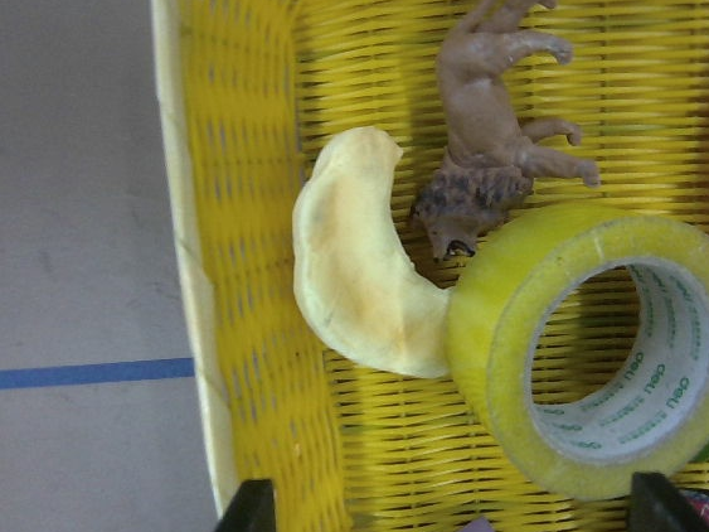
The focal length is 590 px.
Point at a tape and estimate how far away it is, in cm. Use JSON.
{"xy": [664, 404], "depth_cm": 24.4}
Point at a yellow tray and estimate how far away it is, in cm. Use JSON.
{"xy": [272, 62], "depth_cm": 25.1}
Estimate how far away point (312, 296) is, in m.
0.23
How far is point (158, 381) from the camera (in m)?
0.29
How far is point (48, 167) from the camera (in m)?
0.28
